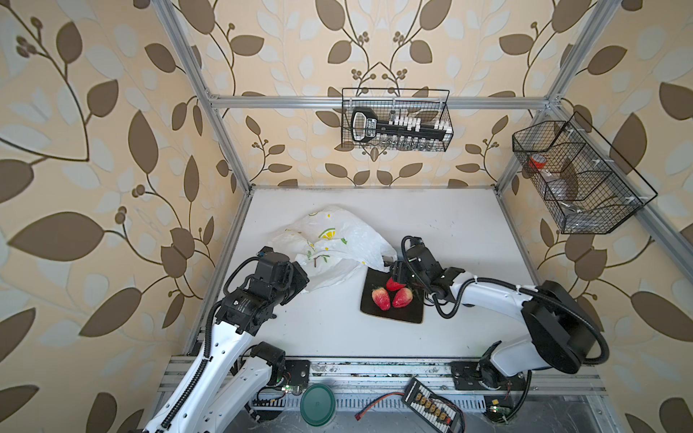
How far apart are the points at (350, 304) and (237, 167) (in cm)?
76.1
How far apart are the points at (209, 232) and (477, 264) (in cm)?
99.8
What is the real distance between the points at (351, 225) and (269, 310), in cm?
45.2
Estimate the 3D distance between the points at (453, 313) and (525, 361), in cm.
16.5
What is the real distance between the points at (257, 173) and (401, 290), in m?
0.821
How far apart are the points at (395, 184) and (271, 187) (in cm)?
58.1
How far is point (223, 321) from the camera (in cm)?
48.2
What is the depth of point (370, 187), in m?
1.264
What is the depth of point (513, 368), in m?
0.595
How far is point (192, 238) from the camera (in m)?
0.886
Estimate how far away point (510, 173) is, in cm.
117.6
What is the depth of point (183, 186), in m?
0.840
